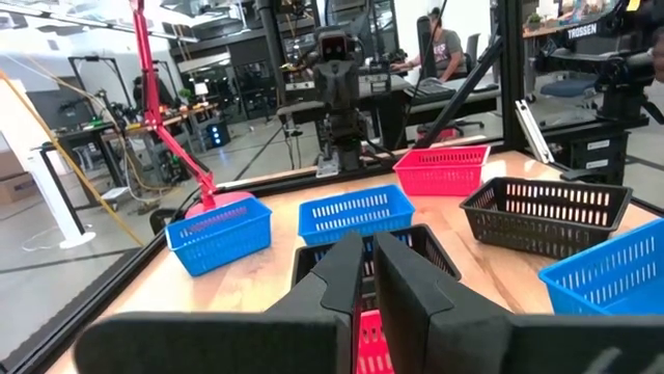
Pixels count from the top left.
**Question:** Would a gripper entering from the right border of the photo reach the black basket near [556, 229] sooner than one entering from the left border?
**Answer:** yes

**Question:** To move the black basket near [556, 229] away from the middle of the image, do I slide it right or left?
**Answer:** right

